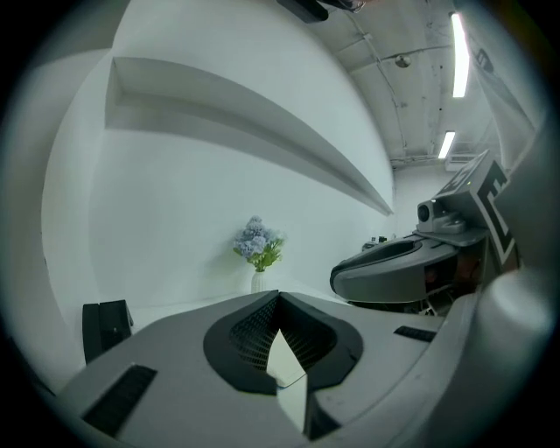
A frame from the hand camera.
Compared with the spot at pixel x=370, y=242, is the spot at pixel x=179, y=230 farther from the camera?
Nope
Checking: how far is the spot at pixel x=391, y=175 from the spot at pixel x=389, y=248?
436.5 cm
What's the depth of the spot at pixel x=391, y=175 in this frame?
295.9 cm
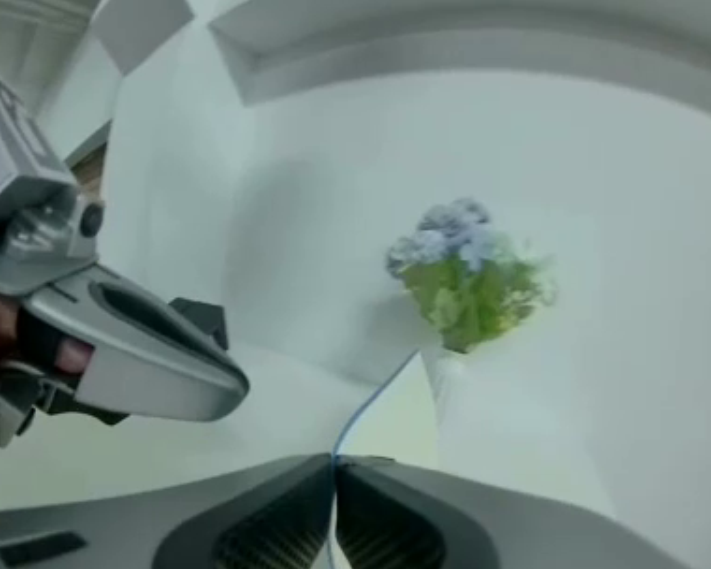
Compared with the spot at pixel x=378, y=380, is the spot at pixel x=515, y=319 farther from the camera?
Nope
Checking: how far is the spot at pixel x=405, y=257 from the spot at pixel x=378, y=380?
27.9 cm
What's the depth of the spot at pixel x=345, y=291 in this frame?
50.9 cm
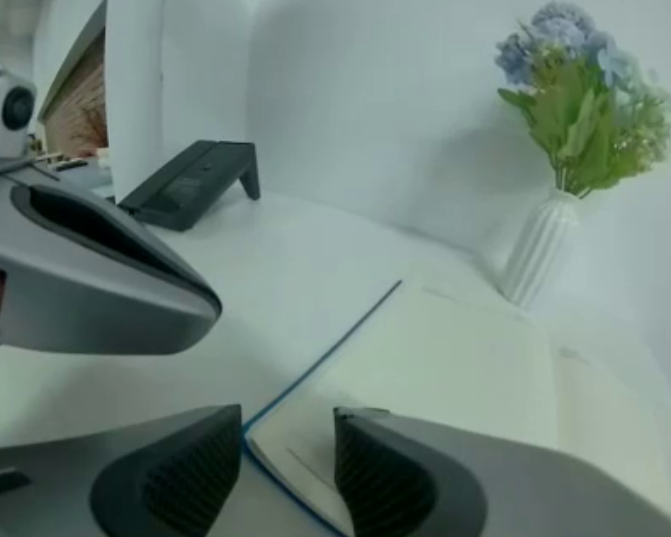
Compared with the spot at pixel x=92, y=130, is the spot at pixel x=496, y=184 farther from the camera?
Nope
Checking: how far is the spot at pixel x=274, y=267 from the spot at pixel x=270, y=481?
18.8 cm
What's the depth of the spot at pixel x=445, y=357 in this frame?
17.3 cm
